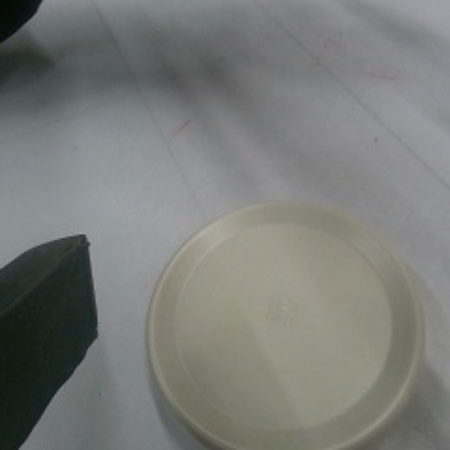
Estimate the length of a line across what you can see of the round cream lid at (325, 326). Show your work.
True size ≈ 7.9 cm
Opposite edges: (149, 326), (424, 326)
Size in pixels = 424 - 149 = 275 px
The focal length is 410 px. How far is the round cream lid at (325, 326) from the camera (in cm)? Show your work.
Depth = focal length · true size / size in pixels = 410 · 7.9 / 275 = 11.8 cm
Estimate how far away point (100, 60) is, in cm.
23.2
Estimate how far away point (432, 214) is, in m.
0.15
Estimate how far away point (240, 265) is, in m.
0.13
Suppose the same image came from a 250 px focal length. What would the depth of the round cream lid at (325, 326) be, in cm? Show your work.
Depth = focal length · true size / size in pixels = 250 · 7.9 / 275 = 7.2 cm
